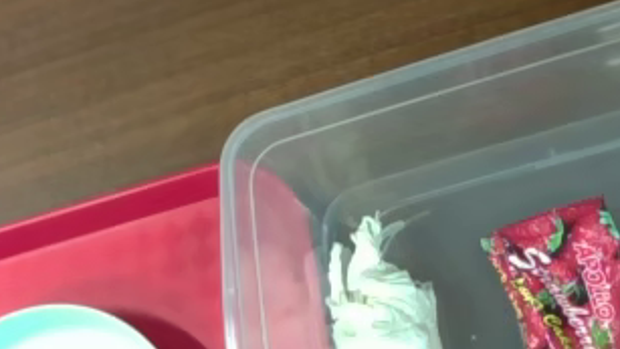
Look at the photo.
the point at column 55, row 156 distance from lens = 411 mm
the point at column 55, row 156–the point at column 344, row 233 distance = 200 mm
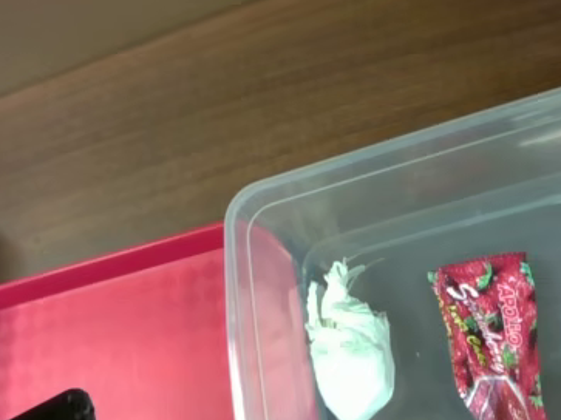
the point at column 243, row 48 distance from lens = 438 mm
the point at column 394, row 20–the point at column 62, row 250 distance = 319 mm
